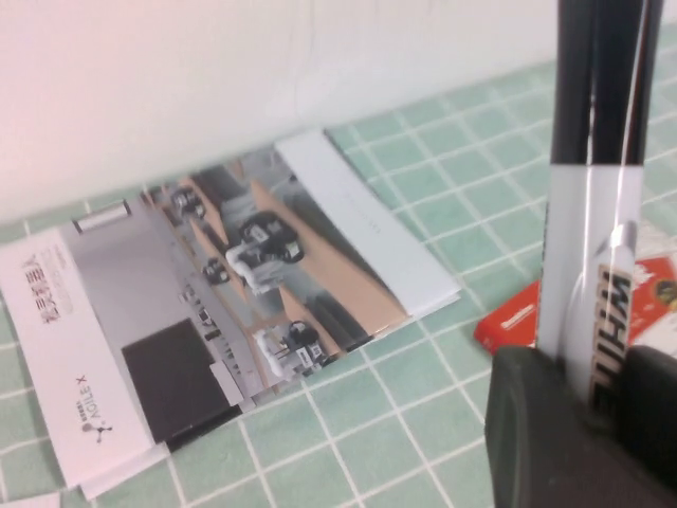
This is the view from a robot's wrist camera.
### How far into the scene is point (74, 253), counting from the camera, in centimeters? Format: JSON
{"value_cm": 50.8}

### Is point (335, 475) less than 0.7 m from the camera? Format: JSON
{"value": true}

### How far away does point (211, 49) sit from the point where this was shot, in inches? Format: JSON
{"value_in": 20.1}

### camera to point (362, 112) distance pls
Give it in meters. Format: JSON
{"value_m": 0.635}

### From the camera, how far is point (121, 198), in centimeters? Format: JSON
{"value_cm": 55.5}

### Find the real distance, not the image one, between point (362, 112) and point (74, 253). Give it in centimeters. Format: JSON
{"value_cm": 30.0}

